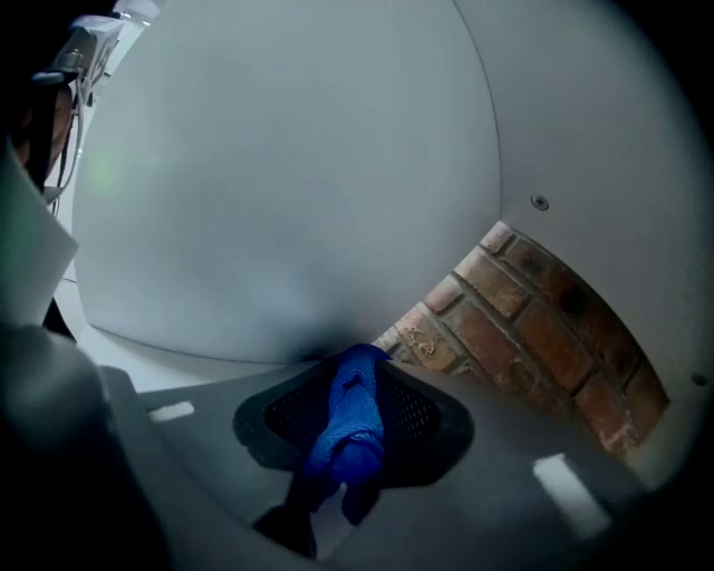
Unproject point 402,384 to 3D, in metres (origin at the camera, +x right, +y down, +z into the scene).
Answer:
(0.021, 0.049, 0.071)

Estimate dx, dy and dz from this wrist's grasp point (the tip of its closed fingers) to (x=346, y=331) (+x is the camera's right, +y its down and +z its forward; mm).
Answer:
(-2, -12, 27)

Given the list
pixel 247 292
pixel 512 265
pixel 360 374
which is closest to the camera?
pixel 247 292

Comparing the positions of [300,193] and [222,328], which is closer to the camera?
[300,193]

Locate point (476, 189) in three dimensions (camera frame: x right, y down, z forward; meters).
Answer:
(0.082, -0.063, 0.092)

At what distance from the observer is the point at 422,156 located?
6.4 centimetres

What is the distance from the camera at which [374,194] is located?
69 millimetres

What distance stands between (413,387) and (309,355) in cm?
9.9

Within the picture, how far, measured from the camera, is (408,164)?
0.065 meters

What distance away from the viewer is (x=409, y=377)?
0.239ft

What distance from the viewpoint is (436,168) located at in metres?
0.071

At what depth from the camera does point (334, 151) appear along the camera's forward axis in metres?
0.051

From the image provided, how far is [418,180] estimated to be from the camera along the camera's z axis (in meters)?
0.072

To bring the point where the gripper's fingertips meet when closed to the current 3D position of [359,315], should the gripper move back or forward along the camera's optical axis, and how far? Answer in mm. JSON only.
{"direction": "forward", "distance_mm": 19}

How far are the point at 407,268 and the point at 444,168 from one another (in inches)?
2.60

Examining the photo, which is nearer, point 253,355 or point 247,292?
point 247,292

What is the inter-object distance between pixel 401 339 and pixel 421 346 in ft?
0.109

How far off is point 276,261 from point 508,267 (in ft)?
0.870

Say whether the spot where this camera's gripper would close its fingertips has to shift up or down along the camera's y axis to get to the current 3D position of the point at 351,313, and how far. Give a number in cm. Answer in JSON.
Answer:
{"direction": "up", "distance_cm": 2.9}

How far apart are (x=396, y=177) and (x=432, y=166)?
0.022 metres

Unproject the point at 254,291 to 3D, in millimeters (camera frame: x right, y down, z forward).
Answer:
(-49, 5, 74)

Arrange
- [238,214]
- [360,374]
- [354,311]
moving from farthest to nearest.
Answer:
[354,311] > [360,374] > [238,214]

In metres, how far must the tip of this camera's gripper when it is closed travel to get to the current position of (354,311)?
0.034

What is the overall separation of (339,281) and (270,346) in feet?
0.231

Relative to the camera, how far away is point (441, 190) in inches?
3.21

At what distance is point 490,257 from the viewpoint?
0.202m

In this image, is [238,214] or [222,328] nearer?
[238,214]
